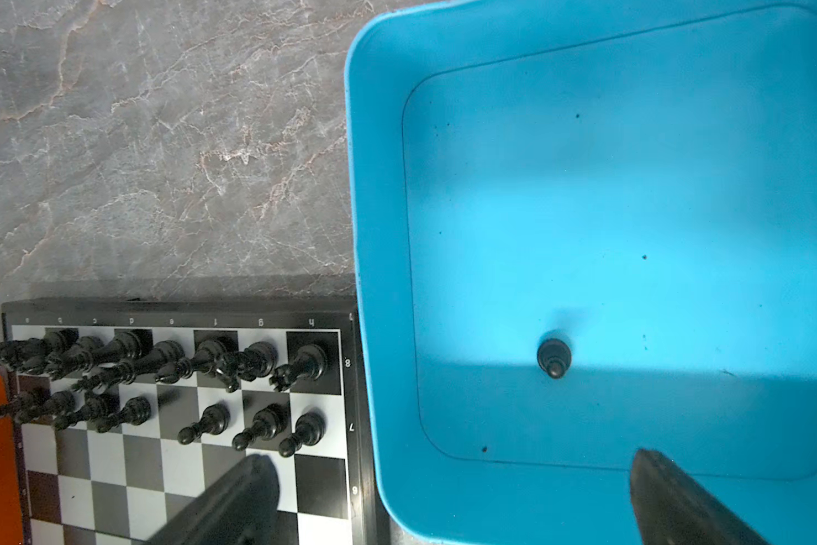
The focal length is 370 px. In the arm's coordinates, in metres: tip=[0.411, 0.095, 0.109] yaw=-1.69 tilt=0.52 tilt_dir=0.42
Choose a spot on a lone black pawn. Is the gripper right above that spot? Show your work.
Lone black pawn: at (554, 356)
Going straight down, the gripper lands at: (501, 362)
Offset right in the picture ≈ 0.025 m
Offset up in the picture ≈ 0.009 m
Picture right, in the arm's axes = (cos(yaw), sin(yaw)) = (cos(-1.69), sin(-1.69)) = (-0.119, -0.993)
Picture up, in the arm's axes = (-sin(yaw), cos(yaw)) = (0.993, -0.119)
Move = offset right × picture right + offset up × picture up = 0.025 × (-0.119, -0.993) + 0.009 × (0.993, -0.119) = (0.006, -0.026) m
Target = tip + move = (0.411, 0.095) + (0.006, -0.026) = (0.417, 0.069) m
Distance to move = √(0.006² + (-0.026)²) = 0.027 m
Lined up (within 0.02 m)? 0.027 ≥ 0.02, so no
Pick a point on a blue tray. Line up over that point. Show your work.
Blue tray: at (381, 217)
Going straight down, the gripper lands at: (501, 362)
Offset right in the picture ≈ -0.048 m
Offset up in the picture ≈ 0.066 m
Picture right, in the arm's axes = (cos(yaw), sin(yaw)) = (cos(-1.69), sin(-1.69)) = (-0.119, -0.993)
Picture up, in the arm's axes = (-sin(yaw), cos(yaw)) = (0.993, -0.119)
Move = offset right × picture right + offset up × picture up = -0.048 × (-0.119, -0.993) + 0.066 × (0.993, -0.119) = (0.071, 0.040) m
Target = tip + move = (0.411, 0.095) + (0.071, 0.040) = (0.482, 0.135) m
Distance to move = √(0.071² + 0.040²) = 0.081 m
Lined up before the move (within 0.02 m)? 0.081 ≥ 0.02, so no
